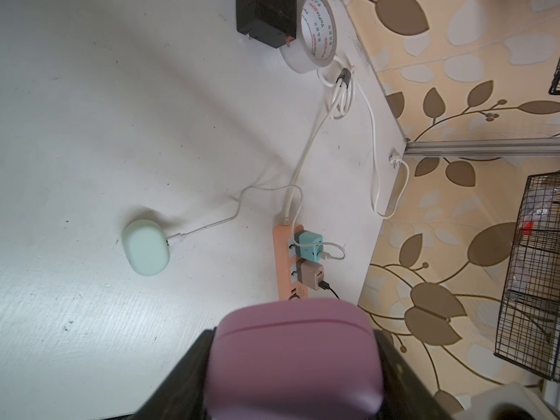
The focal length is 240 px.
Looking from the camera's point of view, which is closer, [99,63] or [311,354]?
[311,354]

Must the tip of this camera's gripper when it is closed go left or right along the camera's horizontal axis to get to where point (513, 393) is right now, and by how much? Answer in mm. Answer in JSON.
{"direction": "right", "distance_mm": 131}

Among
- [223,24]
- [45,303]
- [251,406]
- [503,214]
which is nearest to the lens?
[251,406]

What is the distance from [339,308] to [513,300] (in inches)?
25.05

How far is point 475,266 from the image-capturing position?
1.950ft

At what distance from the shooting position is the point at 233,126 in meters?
0.336

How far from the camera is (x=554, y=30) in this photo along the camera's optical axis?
372 mm

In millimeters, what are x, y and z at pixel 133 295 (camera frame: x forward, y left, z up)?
(284, 171, -93)

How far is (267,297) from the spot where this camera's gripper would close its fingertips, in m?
0.351

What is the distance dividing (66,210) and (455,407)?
808 mm

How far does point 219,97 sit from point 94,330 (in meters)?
0.293

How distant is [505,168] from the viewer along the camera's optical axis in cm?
62.5

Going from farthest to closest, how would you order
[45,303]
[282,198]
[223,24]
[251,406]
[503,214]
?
1. [503,214]
2. [282,198]
3. [223,24]
4. [45,303]
5. [251,406]

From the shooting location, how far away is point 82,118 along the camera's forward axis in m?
0.233

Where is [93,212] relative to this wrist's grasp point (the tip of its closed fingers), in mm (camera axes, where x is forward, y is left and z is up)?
(154, 194, 48)

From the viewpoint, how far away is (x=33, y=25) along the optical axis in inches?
8.09

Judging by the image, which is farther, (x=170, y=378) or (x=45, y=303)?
(x=45, y=303)

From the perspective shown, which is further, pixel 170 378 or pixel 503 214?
pixel 503 214

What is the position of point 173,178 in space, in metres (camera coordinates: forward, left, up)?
(0.295, 0.129, 0.036)

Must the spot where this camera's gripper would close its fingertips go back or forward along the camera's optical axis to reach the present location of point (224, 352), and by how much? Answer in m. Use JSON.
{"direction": "back", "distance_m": 0.024}

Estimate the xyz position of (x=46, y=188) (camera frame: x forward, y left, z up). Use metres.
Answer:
(0.224, 0.211, 0.018)

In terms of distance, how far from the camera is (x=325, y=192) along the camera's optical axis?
50.0 centimetres

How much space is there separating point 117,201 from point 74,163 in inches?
1.87

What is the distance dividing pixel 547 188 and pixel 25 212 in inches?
32.14

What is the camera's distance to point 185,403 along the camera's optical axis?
0.069 meters

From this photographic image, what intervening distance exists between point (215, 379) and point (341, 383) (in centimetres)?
3.6

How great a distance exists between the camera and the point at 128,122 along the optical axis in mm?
257
